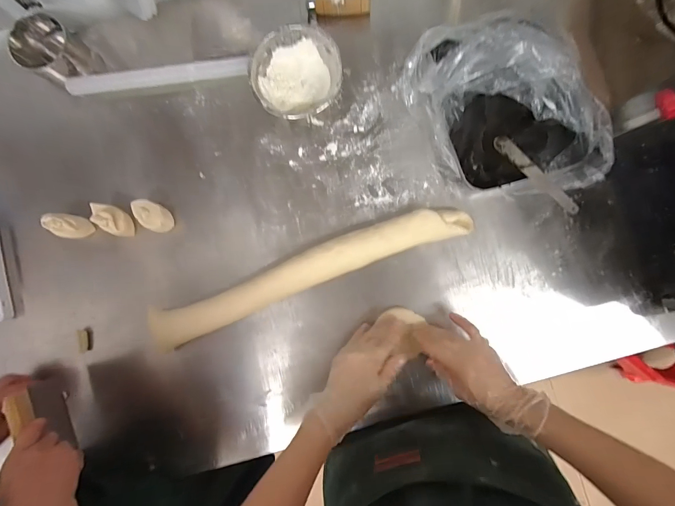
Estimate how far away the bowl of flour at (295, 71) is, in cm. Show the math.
Opposite edges: (295, 24), (295, 119)
Real size: about 15.8 cm
Apparent size = 119 - 24 = 95 px
Focal length: about 340 px
Distance = focal length * real size / apparent size = 340 * 15.8 / 95 = 56.5 cm
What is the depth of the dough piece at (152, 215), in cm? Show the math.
Opposite edges: (130, 207), (174, 225)
Real size: about 8.0 cm
Apparent size = sqrt((174 - 130)^2 + (225 - 207)^2) = 48 px
Distance = focal length * real size / apparent size = 340 * 8.0 / 48 = 56.7 cm
